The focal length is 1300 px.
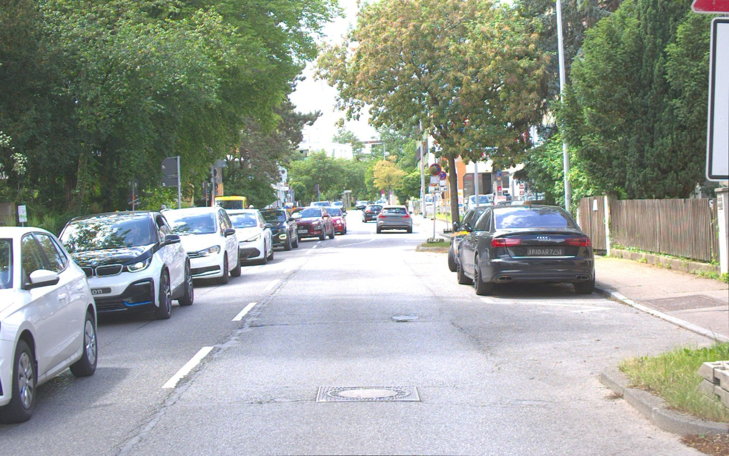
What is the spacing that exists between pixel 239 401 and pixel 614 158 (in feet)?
70.2

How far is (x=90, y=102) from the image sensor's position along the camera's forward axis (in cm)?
4315

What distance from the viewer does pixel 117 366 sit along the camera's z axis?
43.0 feet

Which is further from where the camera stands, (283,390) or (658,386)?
(283,390)

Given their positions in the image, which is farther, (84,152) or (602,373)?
(84,152)

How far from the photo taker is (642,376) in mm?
10197

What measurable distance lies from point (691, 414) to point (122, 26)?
33.9 meters

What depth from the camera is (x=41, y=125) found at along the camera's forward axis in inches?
1475

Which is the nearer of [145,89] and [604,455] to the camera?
[604,455]

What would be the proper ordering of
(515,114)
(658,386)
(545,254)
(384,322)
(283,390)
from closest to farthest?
(658,386) → (283,390) → (384,322) → (545,254) → (515,114)

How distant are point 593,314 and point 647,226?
10.5 m

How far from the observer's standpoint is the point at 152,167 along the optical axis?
5158 cm

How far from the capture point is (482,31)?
37.8 metres

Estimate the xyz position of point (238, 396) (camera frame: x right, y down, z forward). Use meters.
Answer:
(-1.00, 1.38, 10.45)

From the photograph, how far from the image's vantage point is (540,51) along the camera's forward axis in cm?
3818

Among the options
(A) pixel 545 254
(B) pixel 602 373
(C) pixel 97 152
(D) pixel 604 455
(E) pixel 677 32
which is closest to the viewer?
(D) pixel 604 455

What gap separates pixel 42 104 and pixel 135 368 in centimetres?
2810

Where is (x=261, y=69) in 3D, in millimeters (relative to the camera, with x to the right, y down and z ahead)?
(-3848, -5832, 49596)

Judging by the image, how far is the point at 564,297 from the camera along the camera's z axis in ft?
68.3

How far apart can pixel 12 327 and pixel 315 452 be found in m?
2.65

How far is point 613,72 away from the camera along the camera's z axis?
94.6 feet

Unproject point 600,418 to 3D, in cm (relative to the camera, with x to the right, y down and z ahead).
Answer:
(163, 133, 893)

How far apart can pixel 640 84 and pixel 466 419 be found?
2101 cm
